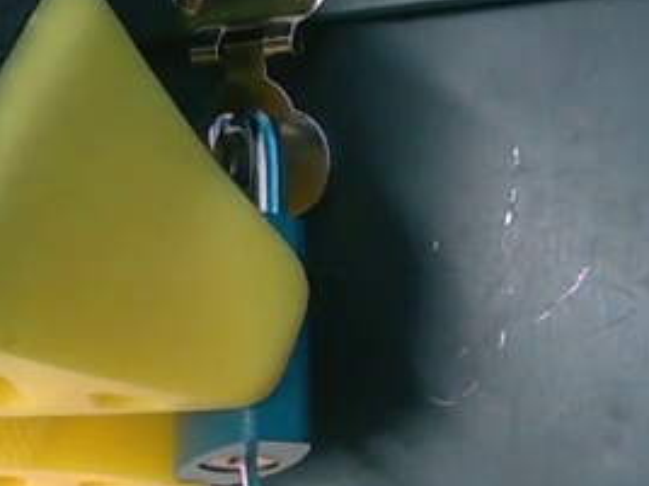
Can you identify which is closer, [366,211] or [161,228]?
[161,228]

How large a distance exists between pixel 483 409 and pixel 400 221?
0.077 ft

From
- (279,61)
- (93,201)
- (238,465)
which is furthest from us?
(279,61)

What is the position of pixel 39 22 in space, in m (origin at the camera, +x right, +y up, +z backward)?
(-0.023, 0.018, -0.077)

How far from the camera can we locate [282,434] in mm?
92

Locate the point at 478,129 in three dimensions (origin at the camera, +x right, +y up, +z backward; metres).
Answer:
(0.017, 0.012, -0.108)

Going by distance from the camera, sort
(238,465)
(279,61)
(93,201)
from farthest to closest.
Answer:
(279,61), (238,465), (93,201)

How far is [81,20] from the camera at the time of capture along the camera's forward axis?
0.259ft

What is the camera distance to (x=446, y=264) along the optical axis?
0.355 feet

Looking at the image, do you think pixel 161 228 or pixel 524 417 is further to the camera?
pixel 524 417

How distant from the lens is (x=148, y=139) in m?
0.082

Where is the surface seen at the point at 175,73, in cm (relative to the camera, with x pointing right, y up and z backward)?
(-1.9, 2.2, -12.3)

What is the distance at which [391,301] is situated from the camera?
11.1cm

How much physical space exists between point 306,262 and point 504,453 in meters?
0.033

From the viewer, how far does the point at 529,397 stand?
103mm

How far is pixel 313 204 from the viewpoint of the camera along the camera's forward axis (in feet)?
0.373

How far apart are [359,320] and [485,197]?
21 millimetres

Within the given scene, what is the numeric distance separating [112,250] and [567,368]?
0.166 feet

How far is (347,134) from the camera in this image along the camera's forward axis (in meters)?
0.115

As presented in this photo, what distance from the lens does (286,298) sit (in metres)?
0.092

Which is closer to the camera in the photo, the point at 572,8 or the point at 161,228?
the point at 161,228
